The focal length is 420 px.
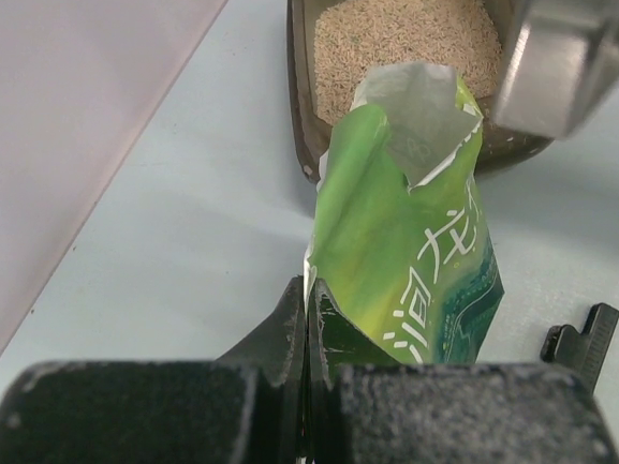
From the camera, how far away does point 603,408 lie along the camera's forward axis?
13.24 inches

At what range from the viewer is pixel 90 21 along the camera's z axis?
19.64 inches

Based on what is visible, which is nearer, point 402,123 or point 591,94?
point 402,123

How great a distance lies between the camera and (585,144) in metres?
0.422

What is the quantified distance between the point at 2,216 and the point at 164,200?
17.9 centimetres

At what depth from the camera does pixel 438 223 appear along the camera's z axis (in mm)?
221

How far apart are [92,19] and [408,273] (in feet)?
1.677

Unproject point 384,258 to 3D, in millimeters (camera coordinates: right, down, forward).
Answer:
(33, 12, 182)

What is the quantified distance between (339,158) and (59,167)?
0.497m

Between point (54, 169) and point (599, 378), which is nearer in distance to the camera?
point (599, 378)

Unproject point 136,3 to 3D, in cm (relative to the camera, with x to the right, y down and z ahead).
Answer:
(-22.6, -29.8, 54.2)

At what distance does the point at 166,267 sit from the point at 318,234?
404 mm

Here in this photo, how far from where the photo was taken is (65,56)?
0.487 meters

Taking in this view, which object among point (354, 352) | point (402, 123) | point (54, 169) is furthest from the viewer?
point (54, 169)

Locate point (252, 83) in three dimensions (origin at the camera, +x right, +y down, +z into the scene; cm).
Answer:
(-7.9, -20.7, 58.0)

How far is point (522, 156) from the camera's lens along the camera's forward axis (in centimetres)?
37.7

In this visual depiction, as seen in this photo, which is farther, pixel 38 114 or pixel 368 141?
pixel 38 114

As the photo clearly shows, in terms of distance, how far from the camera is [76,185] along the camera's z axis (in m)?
0.547

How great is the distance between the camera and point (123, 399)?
33mm

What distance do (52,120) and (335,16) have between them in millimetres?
389

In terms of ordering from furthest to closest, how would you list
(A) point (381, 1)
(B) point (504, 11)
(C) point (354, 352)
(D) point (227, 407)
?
(A) point (381, 1), (B) point (504, 11), (C) point (354, 352), (D) point (227, 407)

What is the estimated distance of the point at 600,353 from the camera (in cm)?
34.6

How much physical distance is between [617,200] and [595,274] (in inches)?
3.09
